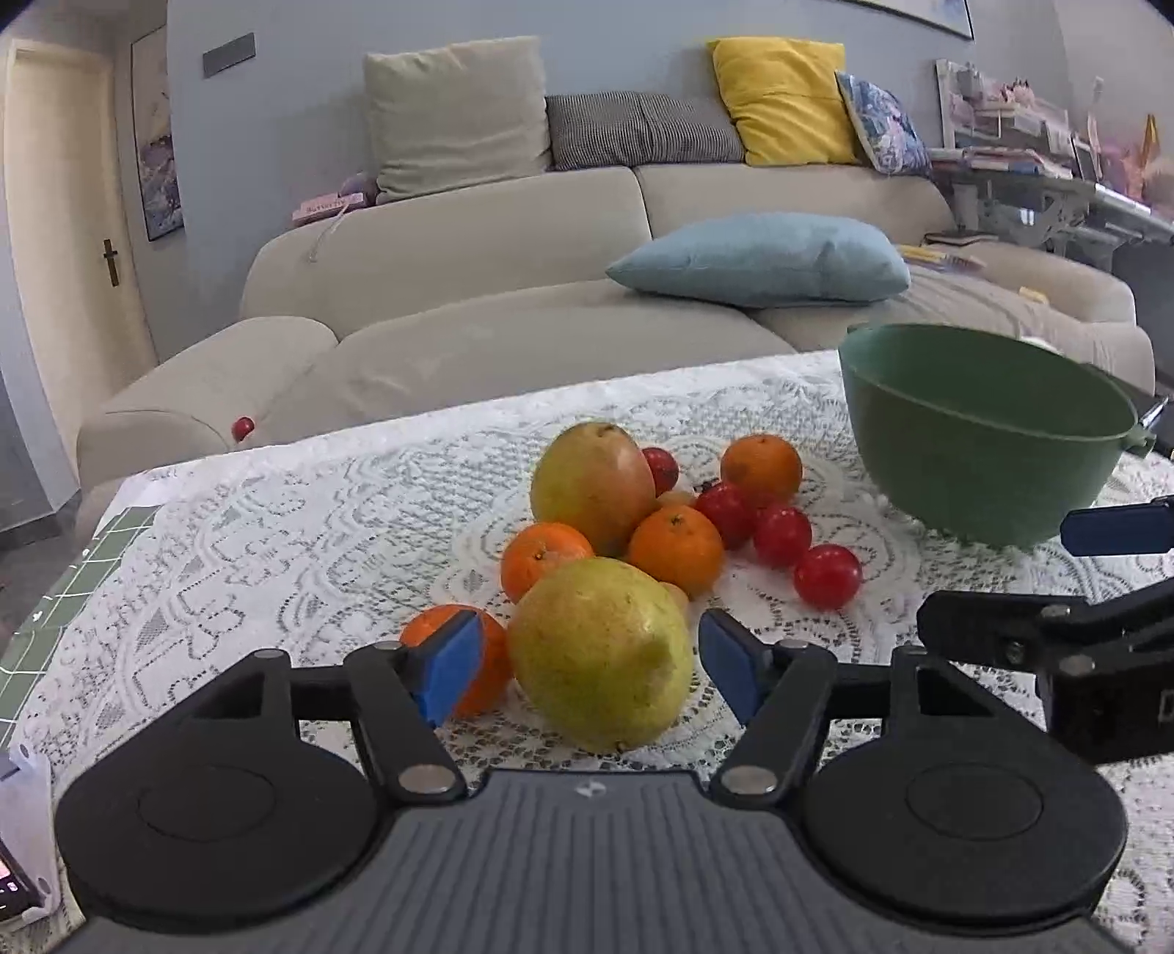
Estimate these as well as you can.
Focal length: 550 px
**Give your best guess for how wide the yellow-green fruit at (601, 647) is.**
57 mm

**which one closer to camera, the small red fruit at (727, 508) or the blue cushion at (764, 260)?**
the small red fruit

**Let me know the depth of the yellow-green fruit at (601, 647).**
160 mm

